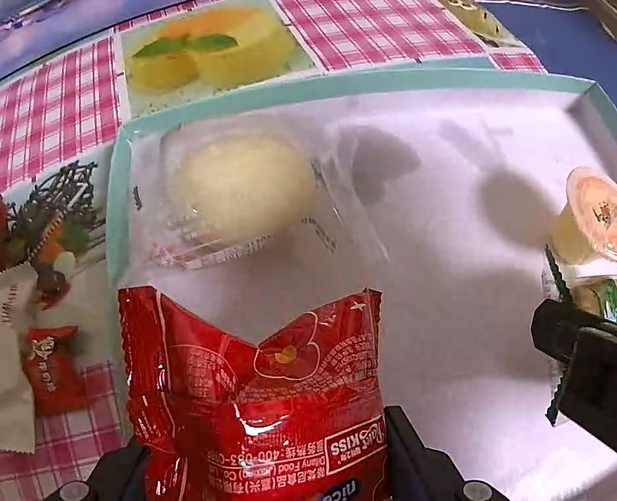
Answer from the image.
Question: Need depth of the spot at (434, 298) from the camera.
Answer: ~17.1 cm

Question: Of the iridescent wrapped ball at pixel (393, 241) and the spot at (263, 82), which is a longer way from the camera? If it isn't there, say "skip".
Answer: skip

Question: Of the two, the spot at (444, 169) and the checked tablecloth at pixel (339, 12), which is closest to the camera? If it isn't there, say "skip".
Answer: The spot at (444, 169)

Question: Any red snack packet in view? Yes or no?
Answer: Yes

